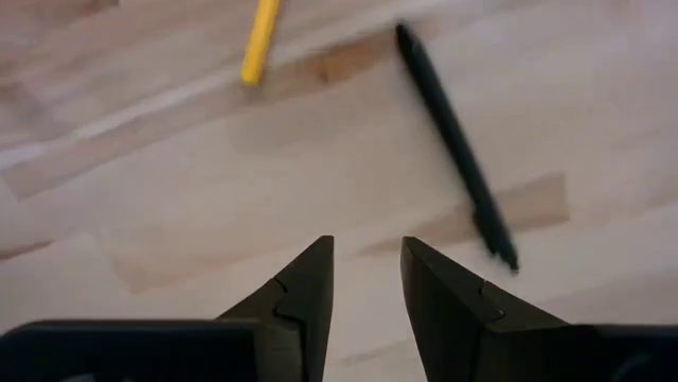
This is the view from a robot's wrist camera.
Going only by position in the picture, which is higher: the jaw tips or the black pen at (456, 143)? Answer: The black pen at (456, 143).
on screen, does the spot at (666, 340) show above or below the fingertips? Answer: Below.
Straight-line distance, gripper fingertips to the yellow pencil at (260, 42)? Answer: 99 mm.
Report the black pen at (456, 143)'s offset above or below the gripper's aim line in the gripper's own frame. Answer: Up by 22 mm.
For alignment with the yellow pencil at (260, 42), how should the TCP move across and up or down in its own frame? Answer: Left by 44 mm, then up by 66 mm.
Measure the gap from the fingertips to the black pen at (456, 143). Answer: 84 mm.
